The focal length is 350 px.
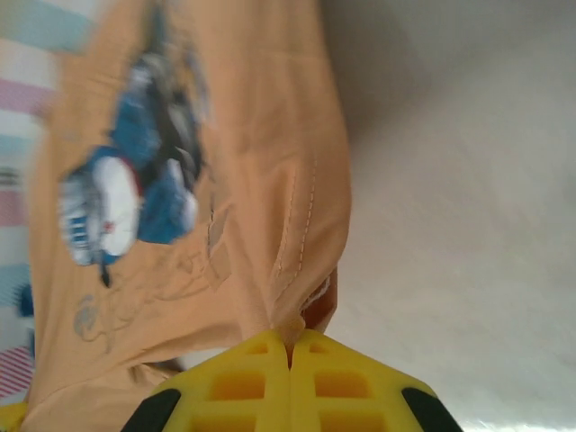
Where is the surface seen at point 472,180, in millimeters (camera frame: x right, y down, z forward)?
(103, -20, 193)

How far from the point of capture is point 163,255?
350mm

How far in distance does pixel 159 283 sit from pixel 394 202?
9.67 inches

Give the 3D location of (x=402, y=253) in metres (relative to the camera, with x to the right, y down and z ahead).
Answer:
(0.074, 0.023, 0.220)

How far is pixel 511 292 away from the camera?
0.603 feet

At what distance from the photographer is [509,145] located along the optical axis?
0.18m

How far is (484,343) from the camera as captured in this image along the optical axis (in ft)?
0.63

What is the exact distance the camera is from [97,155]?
0.45 metres

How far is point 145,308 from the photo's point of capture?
372 millimetres

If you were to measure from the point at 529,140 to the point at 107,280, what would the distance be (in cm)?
44.5

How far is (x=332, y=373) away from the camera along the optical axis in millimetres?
70

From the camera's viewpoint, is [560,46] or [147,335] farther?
[147,335]

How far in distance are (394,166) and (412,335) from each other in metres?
0.11

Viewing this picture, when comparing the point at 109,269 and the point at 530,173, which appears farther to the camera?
the point at 109,269

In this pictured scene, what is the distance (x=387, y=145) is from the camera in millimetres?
222

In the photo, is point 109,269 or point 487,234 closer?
point 487,234

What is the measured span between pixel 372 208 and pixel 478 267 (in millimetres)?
71
